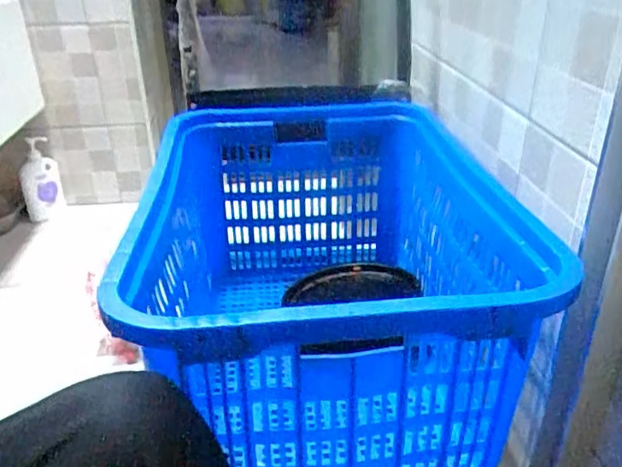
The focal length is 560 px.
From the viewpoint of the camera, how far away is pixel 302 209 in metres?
1.092

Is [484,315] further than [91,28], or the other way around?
[91,28]

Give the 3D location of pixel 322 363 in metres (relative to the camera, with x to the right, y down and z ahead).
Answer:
(0.011, 0.123, 0.533)

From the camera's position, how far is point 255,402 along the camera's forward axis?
1.819 feet

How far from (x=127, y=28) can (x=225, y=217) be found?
2.287 feet

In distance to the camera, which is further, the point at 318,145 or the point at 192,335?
the point at 318,145

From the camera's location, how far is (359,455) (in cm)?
61.1

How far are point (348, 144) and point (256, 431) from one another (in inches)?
24.72

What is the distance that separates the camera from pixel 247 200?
108.2 cm

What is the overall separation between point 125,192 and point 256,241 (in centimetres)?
78.8

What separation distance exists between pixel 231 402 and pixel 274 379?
5.2cm

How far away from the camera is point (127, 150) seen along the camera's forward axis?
171.8 cm

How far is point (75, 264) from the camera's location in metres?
1.620

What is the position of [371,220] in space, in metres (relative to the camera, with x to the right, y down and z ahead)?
(0.124, -0.027, 1.158)

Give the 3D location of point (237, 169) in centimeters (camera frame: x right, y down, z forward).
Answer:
(-14.3, -12.4, 109.4)

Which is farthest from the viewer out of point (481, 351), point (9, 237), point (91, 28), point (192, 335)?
point (9, 237)

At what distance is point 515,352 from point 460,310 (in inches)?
4.18

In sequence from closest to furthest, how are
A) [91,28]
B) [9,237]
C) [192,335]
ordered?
1. [192,335]
2. [91,28]
3. [9,237]

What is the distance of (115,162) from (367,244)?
949mm

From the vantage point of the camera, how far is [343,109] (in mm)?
1000

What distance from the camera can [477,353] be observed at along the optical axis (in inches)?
22.07

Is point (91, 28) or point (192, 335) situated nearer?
point (192, 335)

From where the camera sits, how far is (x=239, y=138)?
103.8 centimetres
